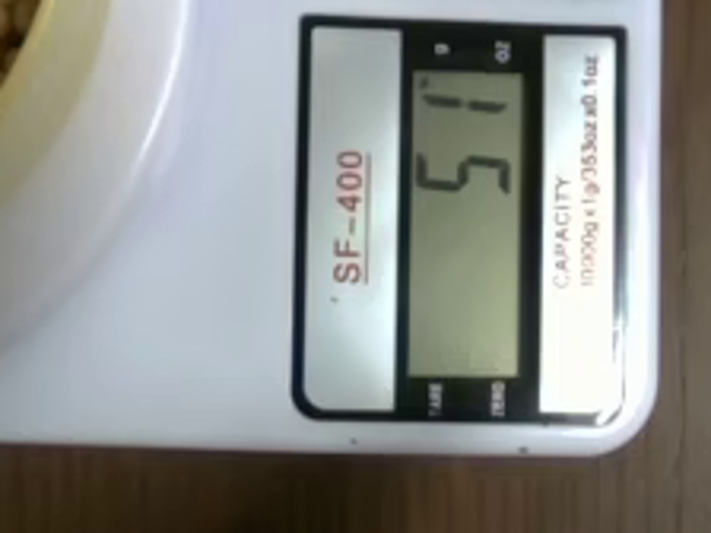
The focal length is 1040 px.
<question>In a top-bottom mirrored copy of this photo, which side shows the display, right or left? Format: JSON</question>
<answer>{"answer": "right"}</answer>
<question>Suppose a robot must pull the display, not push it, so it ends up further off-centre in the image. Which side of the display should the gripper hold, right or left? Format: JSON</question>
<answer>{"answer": "right"}</answer>
